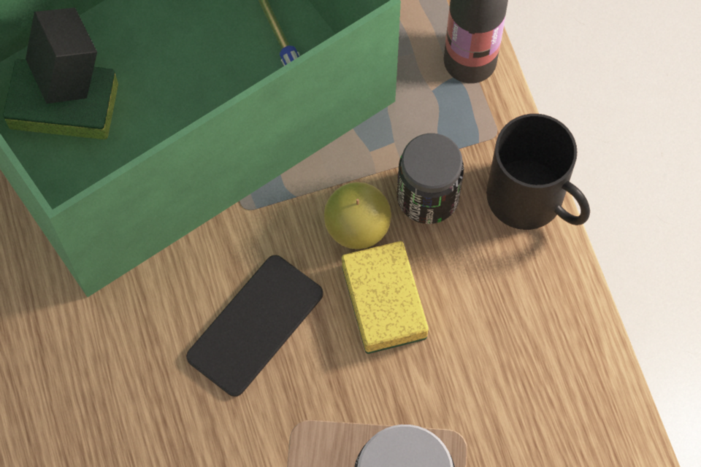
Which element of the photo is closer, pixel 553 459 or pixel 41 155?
pixel 553 459

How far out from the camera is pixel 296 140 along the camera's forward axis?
1656 millimetres

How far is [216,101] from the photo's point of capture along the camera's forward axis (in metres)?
1.74

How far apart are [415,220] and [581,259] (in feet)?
0.59

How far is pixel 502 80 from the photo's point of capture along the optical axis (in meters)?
1.75

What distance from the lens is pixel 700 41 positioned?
8.197 ft

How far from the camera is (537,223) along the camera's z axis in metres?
1.67

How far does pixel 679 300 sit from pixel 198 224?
934 mm

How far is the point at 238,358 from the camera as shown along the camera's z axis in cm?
162.2

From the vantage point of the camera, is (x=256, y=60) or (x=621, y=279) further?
(x=621, y=279)

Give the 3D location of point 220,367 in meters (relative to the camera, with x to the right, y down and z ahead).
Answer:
(-0.135, 0.138, 1.619)

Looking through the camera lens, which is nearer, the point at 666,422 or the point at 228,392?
the point at 228,392

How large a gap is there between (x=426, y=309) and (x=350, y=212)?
132mm

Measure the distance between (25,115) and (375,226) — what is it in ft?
1.31

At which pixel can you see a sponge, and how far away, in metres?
(61,114), 1.694 metres

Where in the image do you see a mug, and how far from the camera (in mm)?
[535, 163], 1708 mm

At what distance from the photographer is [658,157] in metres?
2.42

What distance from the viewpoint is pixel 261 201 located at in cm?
169.5

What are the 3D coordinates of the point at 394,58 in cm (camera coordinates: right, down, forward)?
(4.6, -18.4, 163.9)
